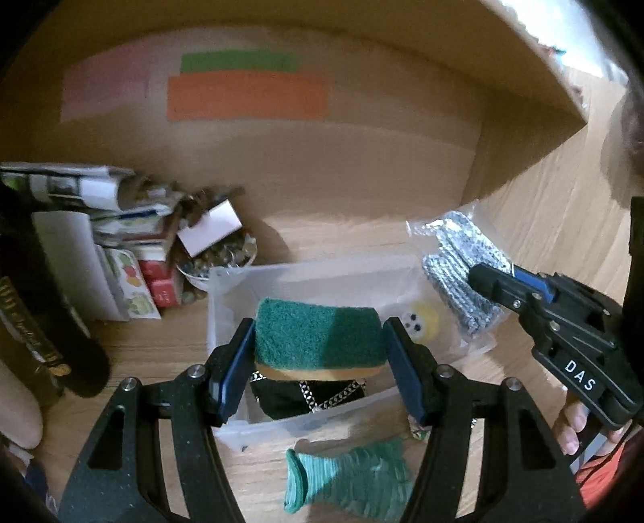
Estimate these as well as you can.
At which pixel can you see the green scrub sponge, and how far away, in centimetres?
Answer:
(318, 334), 10.7 centimeters
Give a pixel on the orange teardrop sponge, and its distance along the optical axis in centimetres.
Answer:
Not in view.
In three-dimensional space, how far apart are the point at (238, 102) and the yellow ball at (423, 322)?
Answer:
33.5 centimeters.
